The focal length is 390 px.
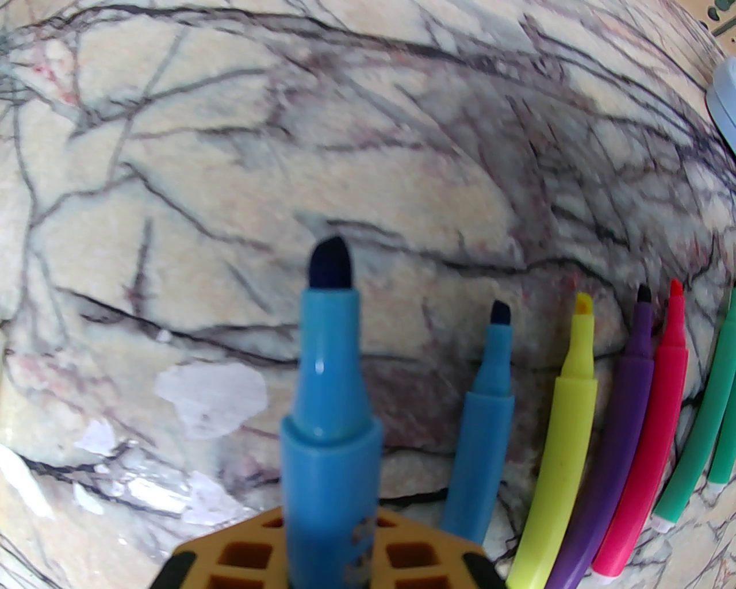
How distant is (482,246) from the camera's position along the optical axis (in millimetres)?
111

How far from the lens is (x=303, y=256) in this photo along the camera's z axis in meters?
0.113

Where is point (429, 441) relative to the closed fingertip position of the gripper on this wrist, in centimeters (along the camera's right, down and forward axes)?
(2.7, -0.7, 1.6)

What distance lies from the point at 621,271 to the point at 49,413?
0.219m

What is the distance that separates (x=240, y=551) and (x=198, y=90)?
0.467 feet

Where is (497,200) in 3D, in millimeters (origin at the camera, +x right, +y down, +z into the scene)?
(53, -31, 112)

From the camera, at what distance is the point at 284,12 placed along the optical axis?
12.3 cm

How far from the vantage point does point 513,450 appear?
105mm

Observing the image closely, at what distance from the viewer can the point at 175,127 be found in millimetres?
119

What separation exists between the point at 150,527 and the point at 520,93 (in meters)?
0.208

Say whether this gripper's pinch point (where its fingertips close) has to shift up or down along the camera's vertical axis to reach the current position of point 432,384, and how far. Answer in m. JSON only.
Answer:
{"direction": "up", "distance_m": 0.024}

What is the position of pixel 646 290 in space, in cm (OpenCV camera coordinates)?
(11.1, -0.3, 10.0)

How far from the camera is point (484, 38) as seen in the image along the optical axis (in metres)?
0.118

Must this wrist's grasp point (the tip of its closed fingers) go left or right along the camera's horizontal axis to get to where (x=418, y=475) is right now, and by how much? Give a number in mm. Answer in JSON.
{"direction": "right", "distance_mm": 24}

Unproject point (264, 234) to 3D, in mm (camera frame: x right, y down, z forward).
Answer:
(-20, -19, 114)

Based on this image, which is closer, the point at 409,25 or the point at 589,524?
the point at 589,524

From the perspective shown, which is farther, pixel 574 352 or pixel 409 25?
pixel 409 25

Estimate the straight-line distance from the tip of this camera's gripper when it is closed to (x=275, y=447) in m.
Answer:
0.027

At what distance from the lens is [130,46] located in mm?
125

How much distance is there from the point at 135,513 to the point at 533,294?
0.154 m

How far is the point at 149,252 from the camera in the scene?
0.115m

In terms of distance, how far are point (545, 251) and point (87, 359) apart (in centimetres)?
15.8

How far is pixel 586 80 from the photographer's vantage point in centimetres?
11.5

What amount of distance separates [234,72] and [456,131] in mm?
82
